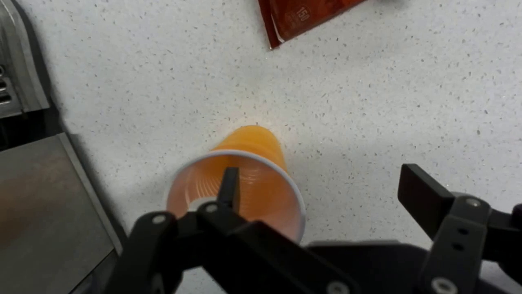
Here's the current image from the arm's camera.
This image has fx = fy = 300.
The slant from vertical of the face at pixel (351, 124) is 90 degrees.
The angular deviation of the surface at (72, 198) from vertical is 0 degrees.
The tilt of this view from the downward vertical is 18 degrees.
